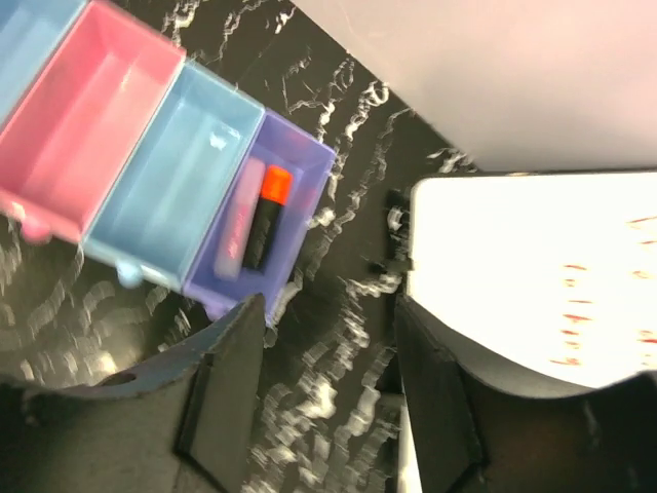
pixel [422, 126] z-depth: 50.4 centimetres.
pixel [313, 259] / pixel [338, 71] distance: 21.9 centimetres.
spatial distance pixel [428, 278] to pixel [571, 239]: 14.8 centimetres.
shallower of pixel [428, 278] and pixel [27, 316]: Pixel [27, 316].
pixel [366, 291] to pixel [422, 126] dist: 22.1 centimetres.
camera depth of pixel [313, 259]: 42.9 centimetres.
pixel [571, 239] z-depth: 40.5 centimetres.
